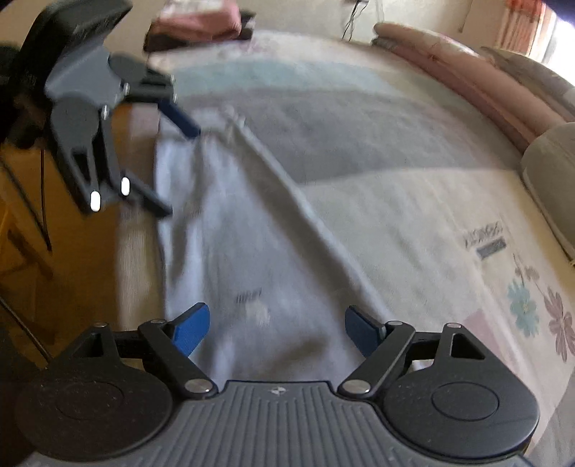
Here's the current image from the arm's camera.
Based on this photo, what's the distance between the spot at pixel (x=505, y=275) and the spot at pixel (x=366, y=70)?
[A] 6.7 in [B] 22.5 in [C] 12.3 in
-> [B] 22.5 in
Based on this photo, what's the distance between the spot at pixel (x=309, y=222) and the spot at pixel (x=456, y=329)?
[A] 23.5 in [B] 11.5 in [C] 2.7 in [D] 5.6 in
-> [D] 5.6 in
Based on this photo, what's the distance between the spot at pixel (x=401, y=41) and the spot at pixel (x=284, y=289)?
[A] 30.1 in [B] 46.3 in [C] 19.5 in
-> [B] 46.3 in
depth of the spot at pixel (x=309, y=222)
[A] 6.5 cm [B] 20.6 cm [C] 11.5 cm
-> [B] 20.6 cm
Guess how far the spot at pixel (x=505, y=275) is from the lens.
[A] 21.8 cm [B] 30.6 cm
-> [A] 21.8 cm
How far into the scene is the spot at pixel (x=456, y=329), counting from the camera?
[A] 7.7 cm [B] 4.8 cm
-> [A] 7.7 cm
